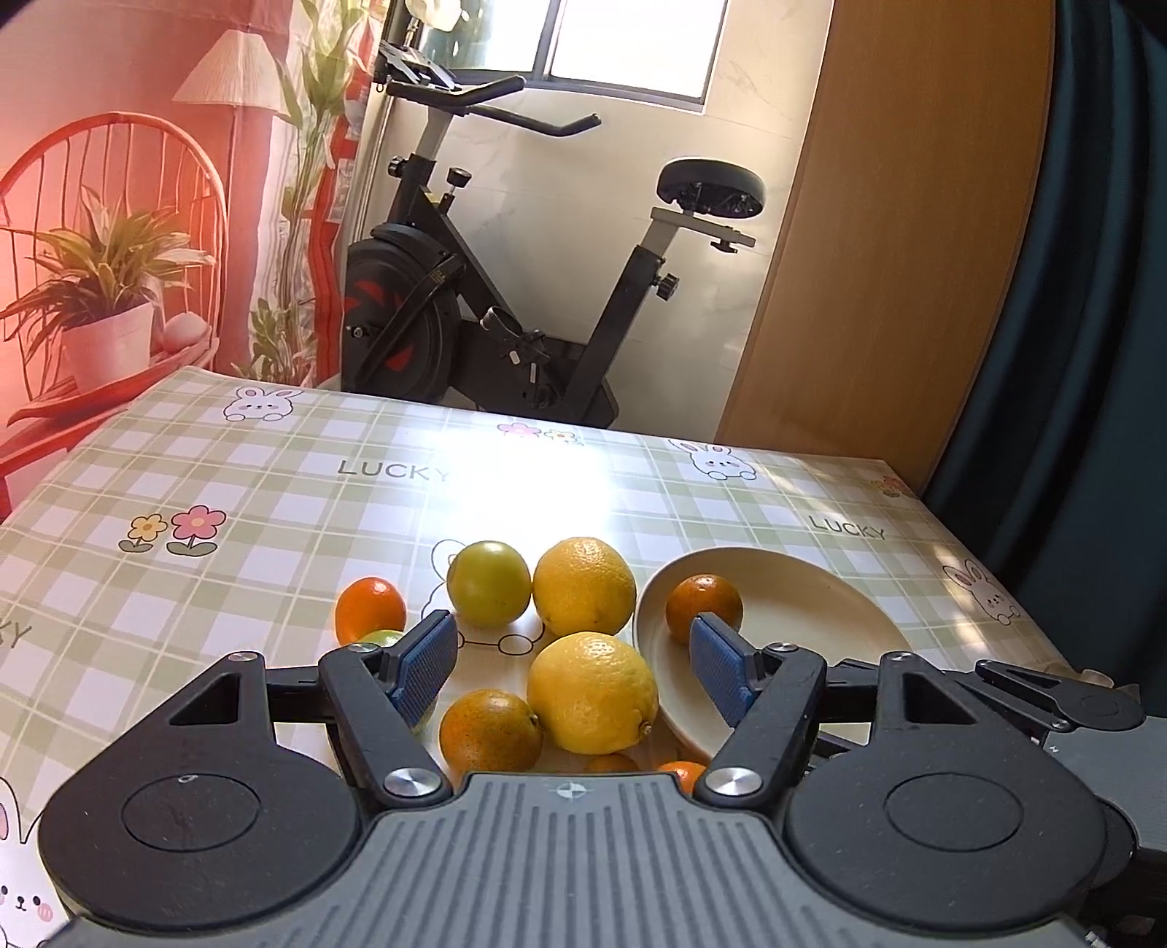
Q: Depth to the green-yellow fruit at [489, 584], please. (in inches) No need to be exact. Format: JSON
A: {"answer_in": 11}
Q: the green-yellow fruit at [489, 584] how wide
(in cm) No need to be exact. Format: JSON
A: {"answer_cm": 4}
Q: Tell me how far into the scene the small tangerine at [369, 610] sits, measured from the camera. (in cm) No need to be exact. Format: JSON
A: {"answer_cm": 25}
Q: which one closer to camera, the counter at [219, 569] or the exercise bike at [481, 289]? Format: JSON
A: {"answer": "counter"}
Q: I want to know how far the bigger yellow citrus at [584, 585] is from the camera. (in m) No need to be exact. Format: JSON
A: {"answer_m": 0.27}
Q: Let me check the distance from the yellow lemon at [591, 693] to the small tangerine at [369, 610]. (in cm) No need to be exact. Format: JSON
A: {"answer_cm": 11}
